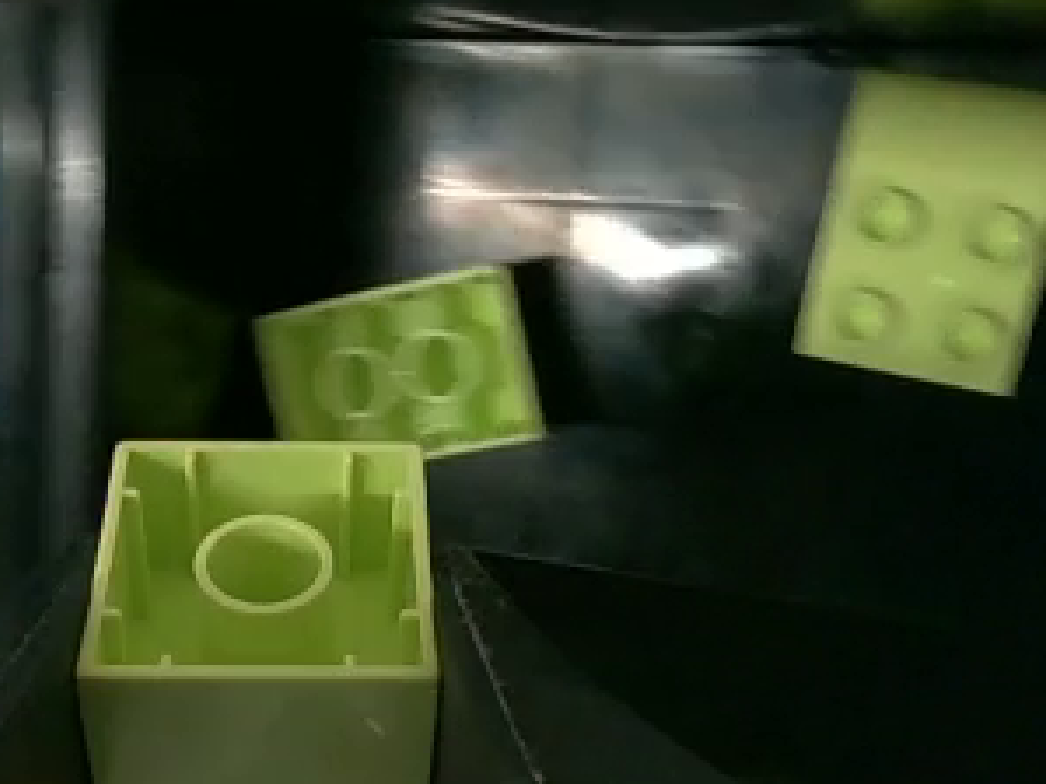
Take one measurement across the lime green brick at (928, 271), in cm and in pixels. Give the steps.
Physical size ≈ 4.7 cm
Edge pixels: (905, 374), (972, 84)
Size in pixels = √((972 − 905)² + (374 − 84)²) = 298 px
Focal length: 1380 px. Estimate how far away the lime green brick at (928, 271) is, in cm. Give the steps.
Depth = focal length × physical size ÷ size in pixels = 1380 × 4.7 ÷ 298 = 21.8 cm
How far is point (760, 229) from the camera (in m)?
0.241
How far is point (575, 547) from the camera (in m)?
0.264
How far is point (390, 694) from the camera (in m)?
0.120
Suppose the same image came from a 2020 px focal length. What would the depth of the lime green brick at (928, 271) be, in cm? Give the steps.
Depth = focal length × physical size ÷ size in pixels = 2020 × 4.7 ÷ 298 = 31.9 cm
